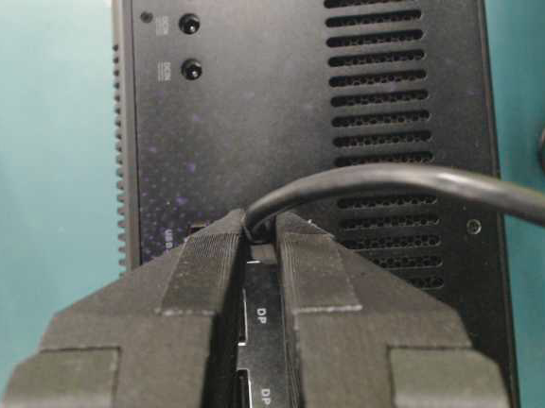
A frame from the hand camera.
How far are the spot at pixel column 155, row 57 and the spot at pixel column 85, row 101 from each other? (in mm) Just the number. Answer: 192
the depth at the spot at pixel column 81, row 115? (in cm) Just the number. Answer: 36.2
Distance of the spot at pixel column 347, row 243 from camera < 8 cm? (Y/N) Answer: N
